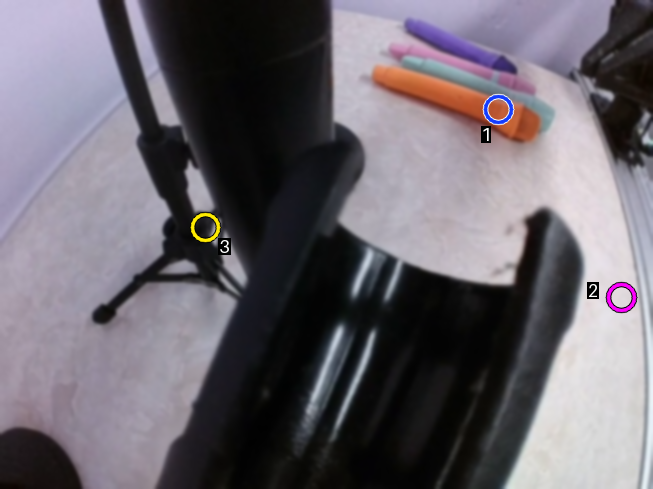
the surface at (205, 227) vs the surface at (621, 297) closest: The surface at (205, 227).
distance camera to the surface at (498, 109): 15.8 inches.
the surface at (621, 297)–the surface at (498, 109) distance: 10.7 inches.
